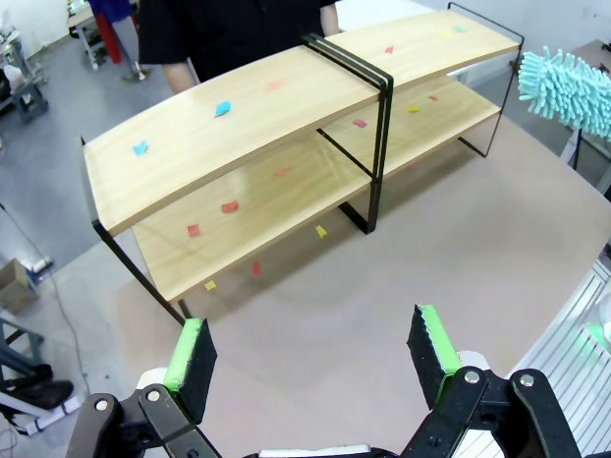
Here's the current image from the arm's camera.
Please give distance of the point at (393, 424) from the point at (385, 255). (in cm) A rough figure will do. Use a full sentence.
The point at (385, 255) lies at a distance from the point at (393, 424) of about 33 cm.
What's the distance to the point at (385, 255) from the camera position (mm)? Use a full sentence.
The point at (385, 255) appears at a camera distance of 707 mm.
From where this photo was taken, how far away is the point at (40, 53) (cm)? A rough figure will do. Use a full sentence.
Looking through the camera, the point at (40, 53) is about 363 cm away.
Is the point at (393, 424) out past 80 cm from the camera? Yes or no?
No
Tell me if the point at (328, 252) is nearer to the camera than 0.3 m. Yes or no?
No
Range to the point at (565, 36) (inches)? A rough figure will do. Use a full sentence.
The range from the camera to the point at (565, 36) is 85 in.
